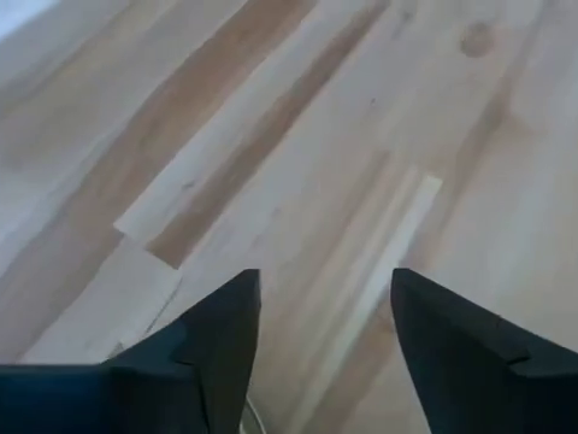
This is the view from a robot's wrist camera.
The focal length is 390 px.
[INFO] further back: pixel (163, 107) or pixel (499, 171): Pixel (163, 107).
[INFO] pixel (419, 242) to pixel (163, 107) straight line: 16.5 cm.
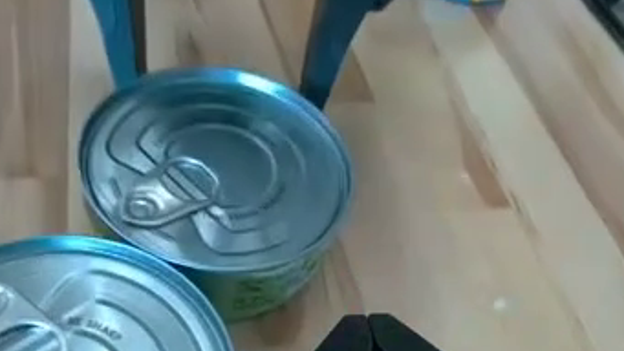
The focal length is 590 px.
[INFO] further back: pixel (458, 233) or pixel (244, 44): Pixel (244, 44).
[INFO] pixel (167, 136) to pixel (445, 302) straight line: 11.4 cm.
